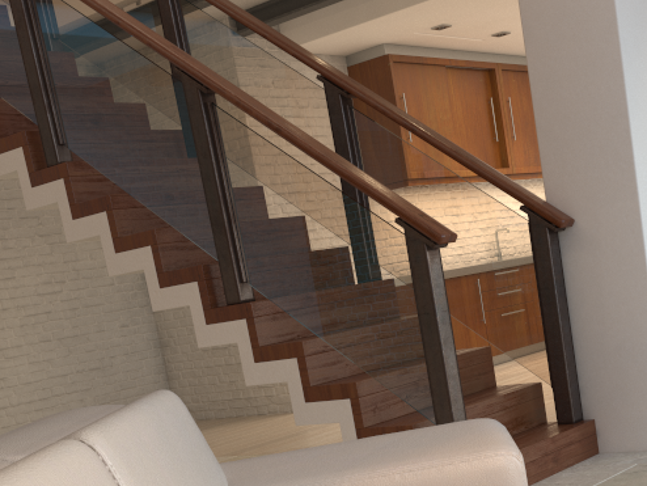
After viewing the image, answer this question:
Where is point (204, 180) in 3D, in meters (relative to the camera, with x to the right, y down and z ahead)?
(-0.49, -0.25, 5.10)

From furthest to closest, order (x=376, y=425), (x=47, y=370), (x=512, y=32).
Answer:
(x=512, y=32) → (x=47, y=370) → (x=376, y=425)

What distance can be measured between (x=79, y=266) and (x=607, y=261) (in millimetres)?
5911

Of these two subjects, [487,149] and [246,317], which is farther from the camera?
[487,149]

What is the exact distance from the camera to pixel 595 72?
16.2 feet

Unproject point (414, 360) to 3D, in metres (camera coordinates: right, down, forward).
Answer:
(0.35, 0.45, 4.49)

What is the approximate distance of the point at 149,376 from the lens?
10228 millimetres

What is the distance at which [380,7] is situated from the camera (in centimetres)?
919

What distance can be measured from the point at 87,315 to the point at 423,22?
3.59 metres

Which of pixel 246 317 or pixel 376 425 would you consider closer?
pixel 376 425

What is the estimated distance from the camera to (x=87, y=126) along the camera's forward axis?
5.62 metres

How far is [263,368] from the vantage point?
497 cm

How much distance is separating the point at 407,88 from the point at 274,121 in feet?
18.5

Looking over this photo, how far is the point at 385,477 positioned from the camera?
2.64 meters

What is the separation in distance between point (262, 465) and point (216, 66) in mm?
3725

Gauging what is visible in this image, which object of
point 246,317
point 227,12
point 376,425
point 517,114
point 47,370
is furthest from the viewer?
point 517,114

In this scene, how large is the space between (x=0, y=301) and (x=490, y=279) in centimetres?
518

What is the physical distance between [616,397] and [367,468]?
8.44ft

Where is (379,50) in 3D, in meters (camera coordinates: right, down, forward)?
(0.48, -1.55, 10.20)

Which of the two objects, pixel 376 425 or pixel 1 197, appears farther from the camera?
pixel 1 197

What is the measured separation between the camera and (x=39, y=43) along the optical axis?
5756 millimetres

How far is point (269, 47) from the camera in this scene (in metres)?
9.75

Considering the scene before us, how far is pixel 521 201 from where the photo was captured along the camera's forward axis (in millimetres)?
5101
